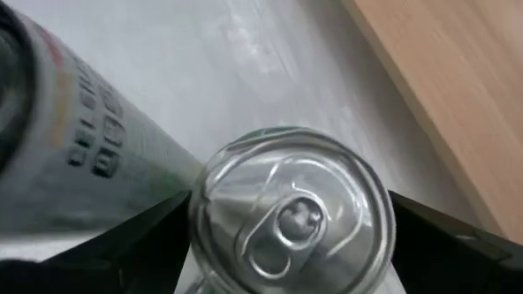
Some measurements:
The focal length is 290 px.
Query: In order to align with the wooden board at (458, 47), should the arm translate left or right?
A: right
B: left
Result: A
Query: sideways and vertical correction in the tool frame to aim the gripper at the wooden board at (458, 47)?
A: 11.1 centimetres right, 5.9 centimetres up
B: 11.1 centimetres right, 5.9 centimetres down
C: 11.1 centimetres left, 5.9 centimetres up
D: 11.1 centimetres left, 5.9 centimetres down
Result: A
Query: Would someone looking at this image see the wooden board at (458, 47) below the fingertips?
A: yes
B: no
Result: B
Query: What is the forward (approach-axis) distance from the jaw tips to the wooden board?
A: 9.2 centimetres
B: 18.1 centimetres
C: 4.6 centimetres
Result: A
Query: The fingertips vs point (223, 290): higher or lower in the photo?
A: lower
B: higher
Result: B
